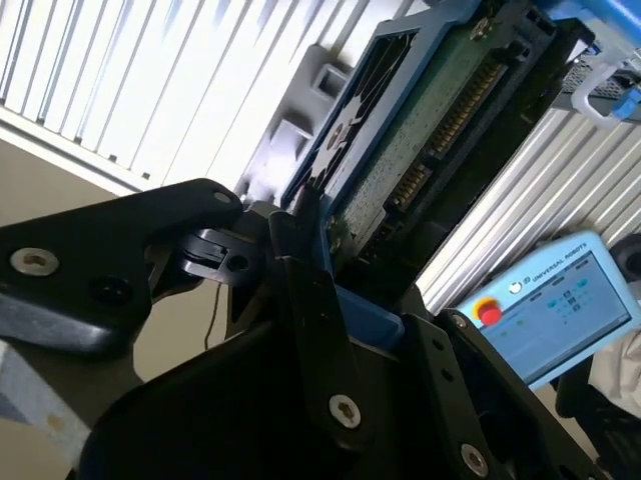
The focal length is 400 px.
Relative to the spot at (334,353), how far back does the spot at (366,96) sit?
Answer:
The distance from the camera to the spot at (366,96) exceeds that to the spot at (334,353) by 8.9 cm.
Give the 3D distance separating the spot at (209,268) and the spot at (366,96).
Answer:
As the crow flies, the spot at (209,268) to the spot at (366,96) is 10.3 cm.
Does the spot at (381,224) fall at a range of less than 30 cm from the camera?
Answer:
Yep
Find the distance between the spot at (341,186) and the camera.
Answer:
Looking through the camera, the spot at (341,186) is about 13.9 cm away.
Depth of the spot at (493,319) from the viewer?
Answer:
The camera is separated from the spot at (493,319) by 52.6 cm.
